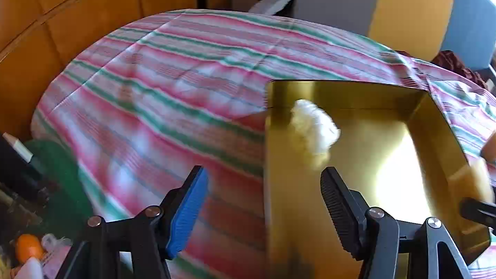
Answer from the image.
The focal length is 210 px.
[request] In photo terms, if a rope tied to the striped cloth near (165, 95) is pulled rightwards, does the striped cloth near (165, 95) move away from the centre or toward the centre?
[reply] toward the centre
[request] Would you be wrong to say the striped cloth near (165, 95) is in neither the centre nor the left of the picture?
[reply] yes
